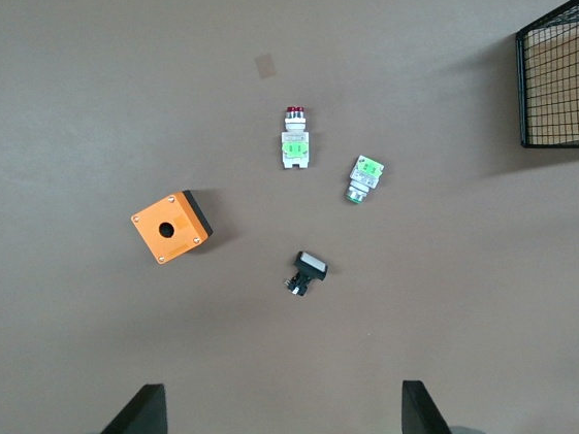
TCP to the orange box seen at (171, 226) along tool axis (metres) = 0.391
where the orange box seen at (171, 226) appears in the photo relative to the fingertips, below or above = above
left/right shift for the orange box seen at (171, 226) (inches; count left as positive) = 7.2
